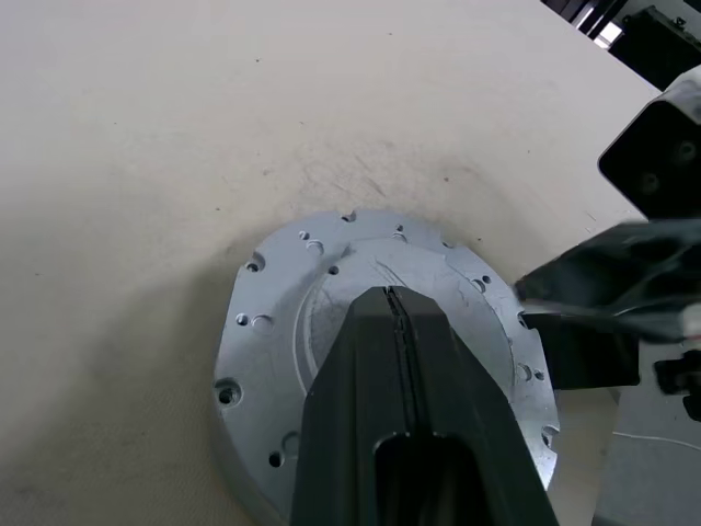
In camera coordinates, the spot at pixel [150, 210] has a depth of 13.6 cm.
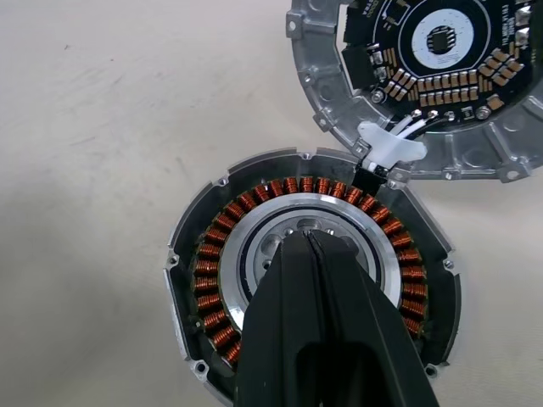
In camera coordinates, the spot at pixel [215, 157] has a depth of 16.7 cm.
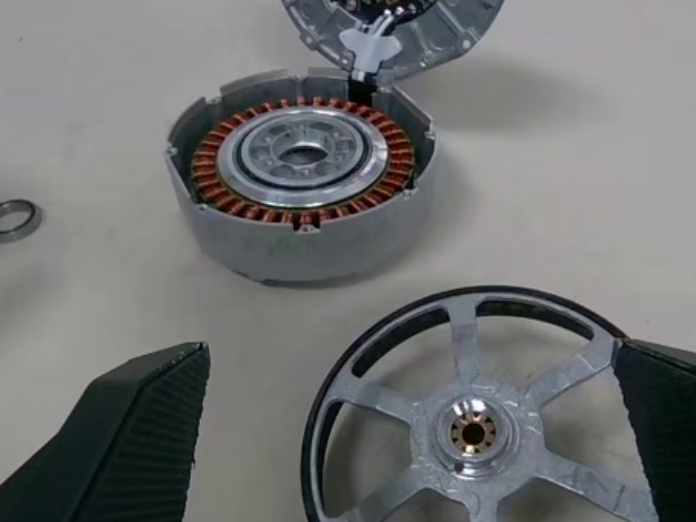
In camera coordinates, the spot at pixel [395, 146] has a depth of 22.1 cm.
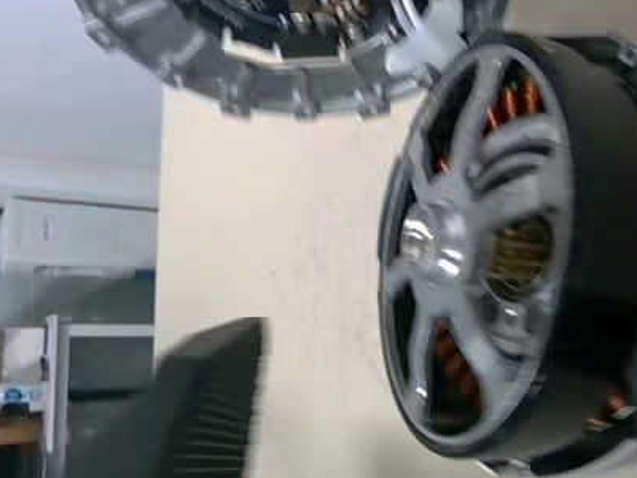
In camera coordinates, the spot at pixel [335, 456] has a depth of 25.0 cm.
